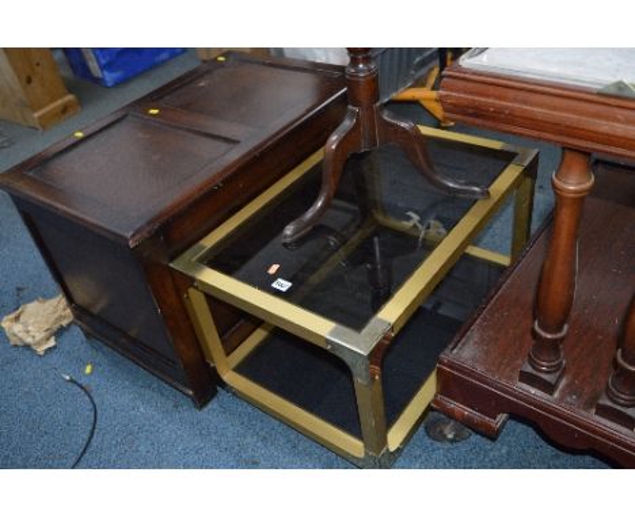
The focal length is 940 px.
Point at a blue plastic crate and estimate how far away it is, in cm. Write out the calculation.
Pixel: (116, 63)
Edges: (71, 67), (185, 49)
Span in the image = sqrt((185 - 71)^2 + (67 - 49)^2) = 115 px
True span: about 42.9 cm
Distance from the camera = focal length * true span / span in the image = 940 * 42.9 / 115 = 350.7 cm
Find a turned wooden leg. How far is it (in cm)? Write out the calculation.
Pixel: (558, 274)
Edges: (539, 388), (577, 152)
Span in the image = sqrt((577 - 539)^2 + (388 - 152)^2) = 239 px
True span: about 36.9 cm
Distance from the camera = focal length * true span / span in the image = 940 * 36.9 / 239 = 145.1 cm
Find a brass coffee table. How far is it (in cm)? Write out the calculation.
Pixel: (354, 286)
Edges: (240, 395), (501, 143)
Span in the image = sqrt((501 - 240)^2 + (395 - 143)^2) = 363 px
True span: about 70.7 cm
Distance from the camera = focal length * true span / span in the image = 940 * 70.7 / 363 = 183.1 cm
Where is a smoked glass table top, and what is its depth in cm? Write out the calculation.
Pixel: (356, 231)
Edges: (236, 280), (513, 155)
Span in the image = sqrt((513 - 236)^2 + (280 - 155)^2) = 304 px
True span: about 59.8 cm
Distance from the camera = focal length * true span / span in the image = 940 * 59.8 / 304 = 184.9 cm
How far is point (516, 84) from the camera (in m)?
1.331
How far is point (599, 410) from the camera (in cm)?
152.5
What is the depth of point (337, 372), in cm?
197.1
